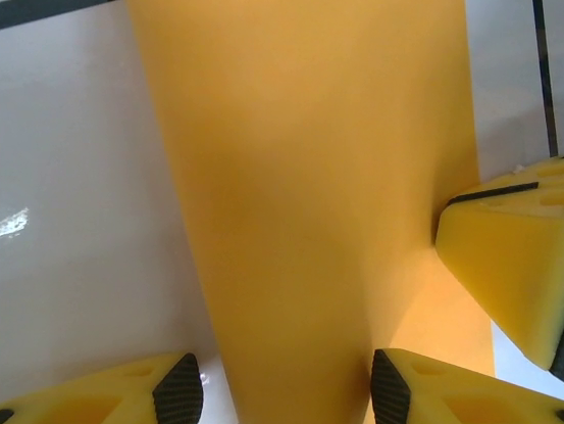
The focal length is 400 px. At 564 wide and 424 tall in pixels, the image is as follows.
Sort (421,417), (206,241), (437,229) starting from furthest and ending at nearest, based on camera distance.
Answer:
(437,229)
(206,241)
(421,417)

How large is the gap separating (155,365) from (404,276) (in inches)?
2.64

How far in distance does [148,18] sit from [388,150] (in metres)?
0.06

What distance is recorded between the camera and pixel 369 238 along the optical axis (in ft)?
0.33

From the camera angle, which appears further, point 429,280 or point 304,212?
point 429,280

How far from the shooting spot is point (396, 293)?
0.357 feet

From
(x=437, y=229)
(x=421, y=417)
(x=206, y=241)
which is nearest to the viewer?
(x=421, y=417)

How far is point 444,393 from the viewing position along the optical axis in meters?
0.07

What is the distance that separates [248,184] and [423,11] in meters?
0.06

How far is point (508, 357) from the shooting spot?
13.7 cm

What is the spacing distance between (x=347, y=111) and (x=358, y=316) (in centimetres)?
5.1

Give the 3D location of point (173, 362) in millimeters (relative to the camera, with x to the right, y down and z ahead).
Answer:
(-22, 30, 80)

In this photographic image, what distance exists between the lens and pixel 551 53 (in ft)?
0.40

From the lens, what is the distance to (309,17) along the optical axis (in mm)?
85

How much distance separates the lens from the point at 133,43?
7.6 centimetres

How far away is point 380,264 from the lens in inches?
4.12

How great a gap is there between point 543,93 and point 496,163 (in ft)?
0.09

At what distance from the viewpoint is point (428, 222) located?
0.11m

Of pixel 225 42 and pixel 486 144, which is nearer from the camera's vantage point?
pixel 225 42

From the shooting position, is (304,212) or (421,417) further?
(304,212)

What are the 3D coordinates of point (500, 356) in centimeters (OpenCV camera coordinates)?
(7.4, 4.9, 13.5)

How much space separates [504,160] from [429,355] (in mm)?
62

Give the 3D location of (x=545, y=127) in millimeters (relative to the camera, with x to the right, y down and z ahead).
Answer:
(81, -26, 125)
